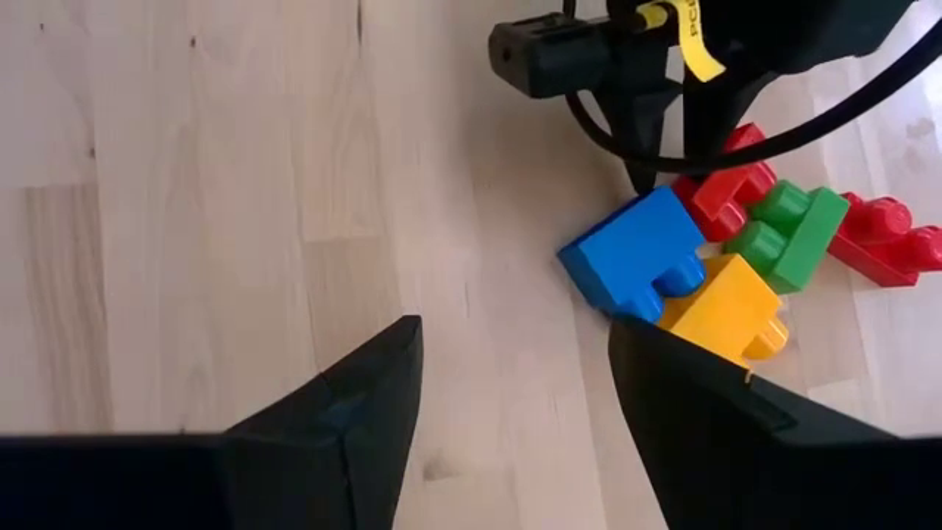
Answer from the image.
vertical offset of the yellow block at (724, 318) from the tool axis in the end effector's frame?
2.3 in down

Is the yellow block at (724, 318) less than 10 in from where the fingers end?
yes

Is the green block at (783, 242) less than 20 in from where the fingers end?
yes

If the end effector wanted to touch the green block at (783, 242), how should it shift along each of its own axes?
6.5 in right, 1.0 in down, 6.2 in forward

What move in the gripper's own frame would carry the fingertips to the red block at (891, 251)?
9.4 in right, 1.4 in down, 6.7 in forward

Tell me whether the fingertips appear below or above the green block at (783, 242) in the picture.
below

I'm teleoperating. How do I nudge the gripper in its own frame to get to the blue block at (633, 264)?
2.9 in right, 1.2 in down, 5.3 in forward

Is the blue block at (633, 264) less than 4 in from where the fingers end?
no

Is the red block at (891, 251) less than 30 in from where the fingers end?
yes

